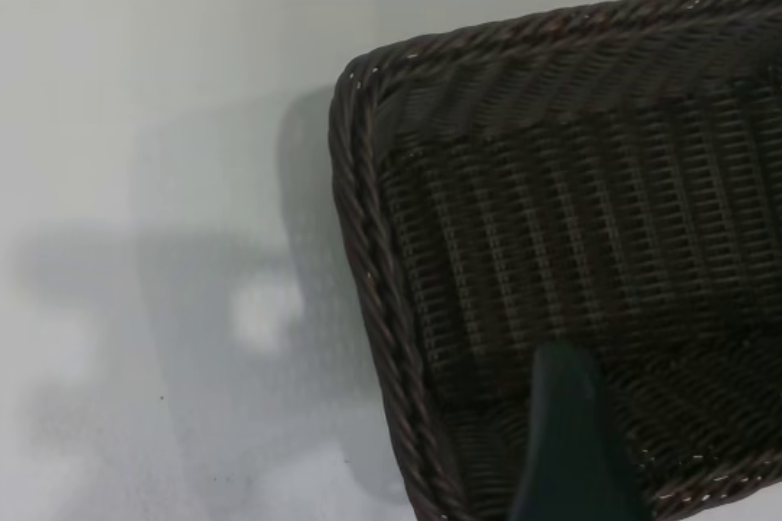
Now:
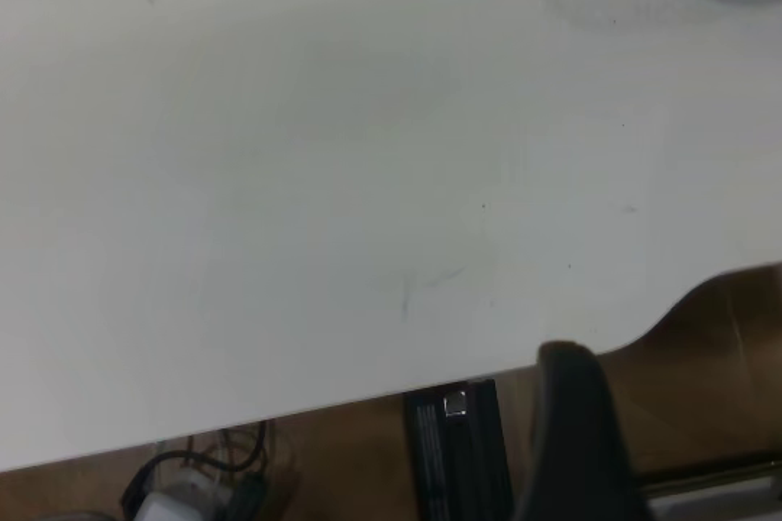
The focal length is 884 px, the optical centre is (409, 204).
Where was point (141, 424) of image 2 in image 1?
out of view
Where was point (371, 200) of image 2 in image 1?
out of view
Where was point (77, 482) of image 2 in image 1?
out of view
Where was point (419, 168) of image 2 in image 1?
out of view
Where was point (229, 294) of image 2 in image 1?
out of view
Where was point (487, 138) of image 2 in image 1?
out of view
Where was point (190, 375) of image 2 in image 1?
out of view
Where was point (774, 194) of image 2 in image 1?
out of view
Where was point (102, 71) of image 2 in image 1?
out of view
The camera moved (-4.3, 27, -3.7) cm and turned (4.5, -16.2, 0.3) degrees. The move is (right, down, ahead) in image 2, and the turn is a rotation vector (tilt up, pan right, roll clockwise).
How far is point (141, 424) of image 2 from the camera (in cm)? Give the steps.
In image 1: out of view, so can't triangulate
Depth ≈ 38.9 cm
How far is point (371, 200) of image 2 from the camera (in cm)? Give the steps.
In image 1: out of view, so can't triangulate
Depth ≈ 41.0 cm
